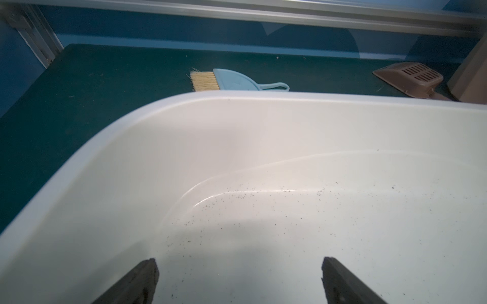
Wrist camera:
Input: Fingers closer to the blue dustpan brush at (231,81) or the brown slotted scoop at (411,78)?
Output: the blue dustpan brush
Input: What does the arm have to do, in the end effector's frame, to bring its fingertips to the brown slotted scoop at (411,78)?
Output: 29.5 cm right, 7.2 cm up, 26.0 cm forward
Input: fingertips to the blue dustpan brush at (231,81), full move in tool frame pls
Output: 1.5 cm left, 6.9 cm up, 22.5 cm forward
